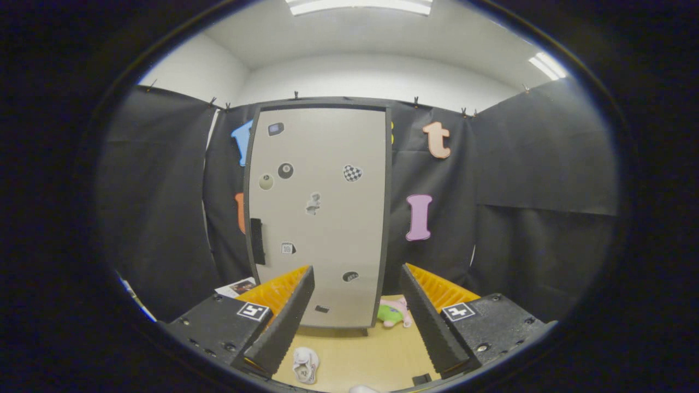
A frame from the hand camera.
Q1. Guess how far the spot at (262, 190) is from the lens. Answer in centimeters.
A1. Roughly 40.3 centimeters.

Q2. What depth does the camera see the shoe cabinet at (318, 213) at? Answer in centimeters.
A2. Looks like 42.2 centimeters.

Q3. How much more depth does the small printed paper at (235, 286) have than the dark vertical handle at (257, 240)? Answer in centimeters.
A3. by 22.6 centimeters

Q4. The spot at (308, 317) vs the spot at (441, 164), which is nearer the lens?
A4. It's the spot at (308, 317).

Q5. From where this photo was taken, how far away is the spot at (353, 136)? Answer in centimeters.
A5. Its depth is about 41.8 centimeters.

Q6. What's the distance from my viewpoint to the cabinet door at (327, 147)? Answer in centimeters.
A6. Depth: 41.2 centimeters.

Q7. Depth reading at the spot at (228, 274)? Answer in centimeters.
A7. Somewhere near 88.5 centimeters.

